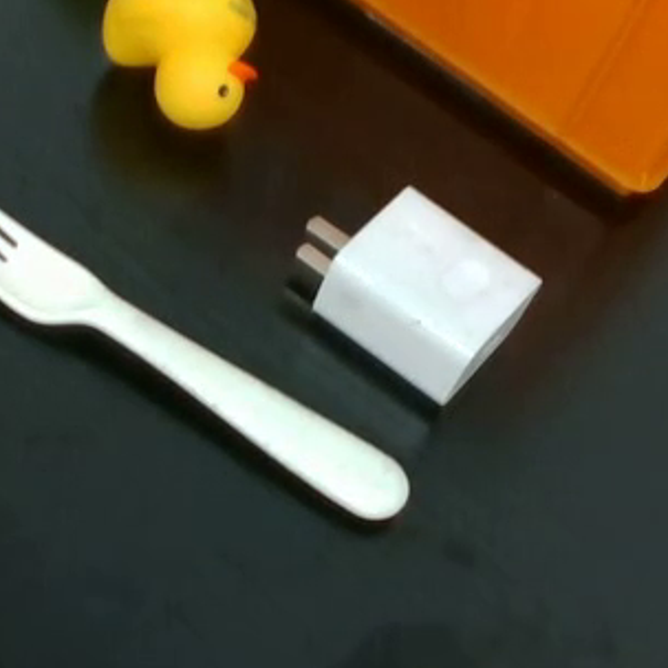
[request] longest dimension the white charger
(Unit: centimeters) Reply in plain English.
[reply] Roughly 6.8 centimetres at its longest.
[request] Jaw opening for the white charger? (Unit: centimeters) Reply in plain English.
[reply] Looks like 4.8 centimetres.
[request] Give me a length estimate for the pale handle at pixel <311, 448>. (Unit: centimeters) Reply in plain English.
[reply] I'd say 10.8 centimetres.
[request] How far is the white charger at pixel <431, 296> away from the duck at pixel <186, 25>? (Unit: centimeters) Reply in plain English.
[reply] About 12.2 centimetres, straight-line.
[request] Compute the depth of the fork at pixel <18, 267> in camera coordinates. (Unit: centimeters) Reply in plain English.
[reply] It's 40.0 centimetres away.
